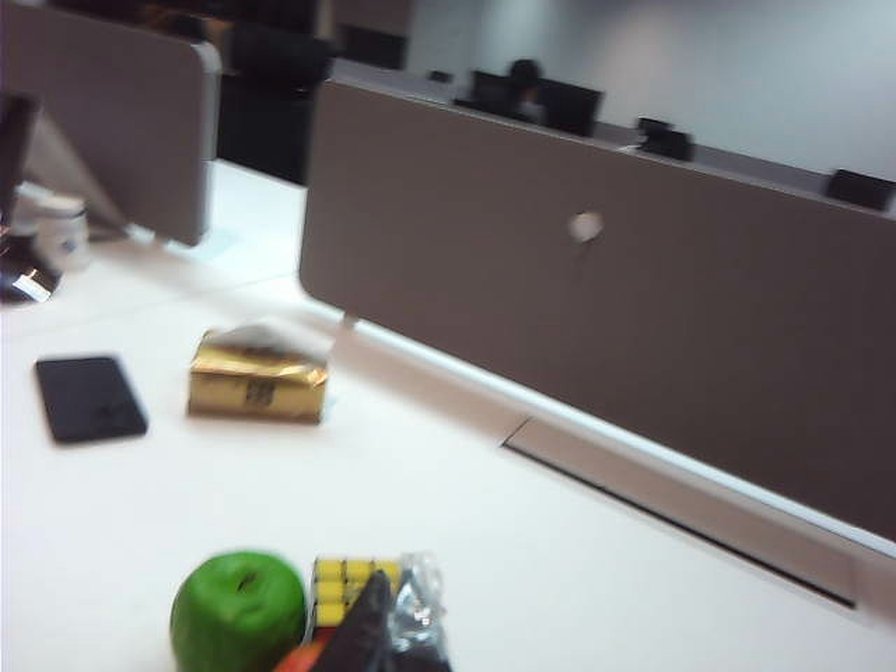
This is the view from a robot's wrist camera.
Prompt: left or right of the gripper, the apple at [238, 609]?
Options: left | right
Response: left

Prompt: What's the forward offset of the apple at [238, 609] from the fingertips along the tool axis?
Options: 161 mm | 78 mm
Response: 161 mm

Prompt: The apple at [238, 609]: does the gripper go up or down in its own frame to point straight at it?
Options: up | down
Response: down

